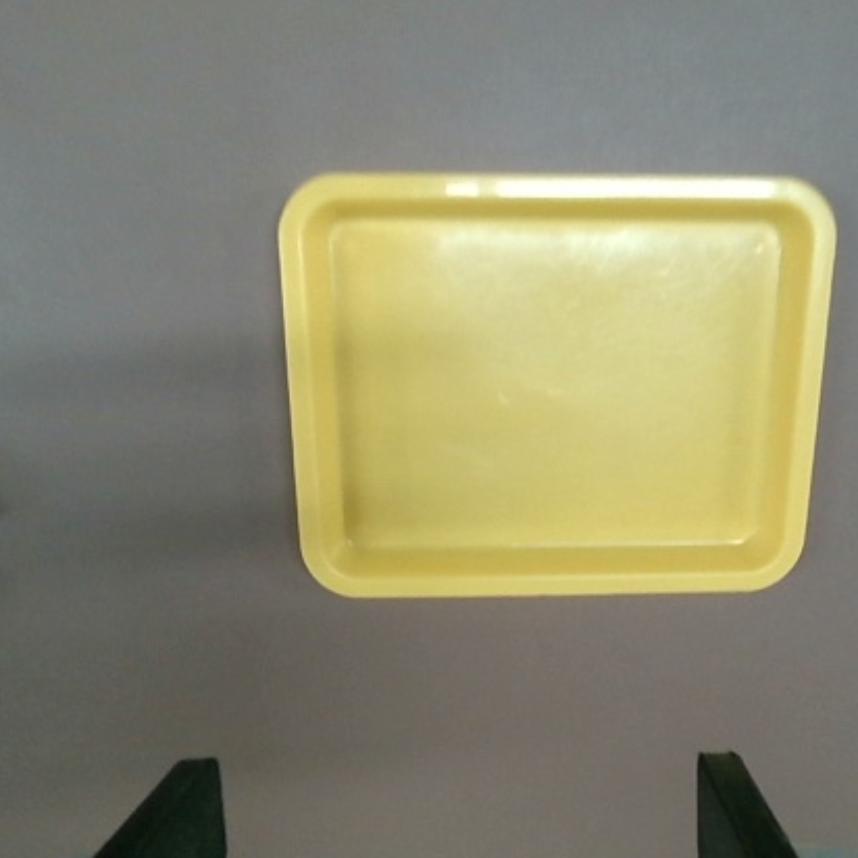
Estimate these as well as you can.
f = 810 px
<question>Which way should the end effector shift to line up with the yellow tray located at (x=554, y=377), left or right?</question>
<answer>Right.</answer>
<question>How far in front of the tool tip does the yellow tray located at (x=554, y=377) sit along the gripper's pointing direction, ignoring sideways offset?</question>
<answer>0.372 metres.</answer>
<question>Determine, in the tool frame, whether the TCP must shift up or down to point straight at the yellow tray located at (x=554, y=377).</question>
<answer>Up.</answer>
